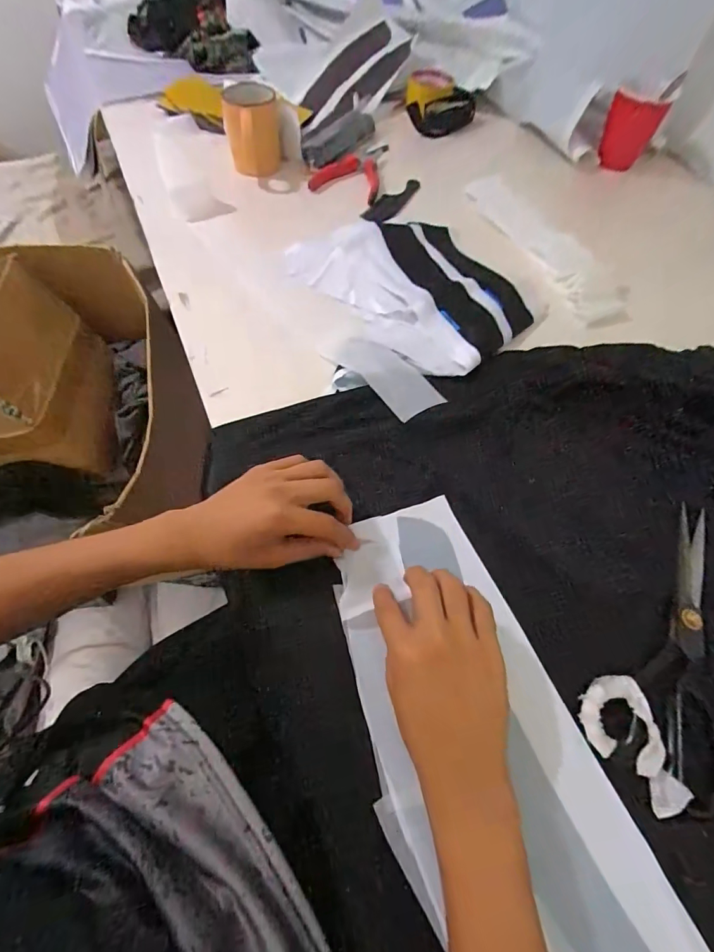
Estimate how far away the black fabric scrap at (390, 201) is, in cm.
68.1
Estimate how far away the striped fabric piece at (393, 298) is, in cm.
54.5
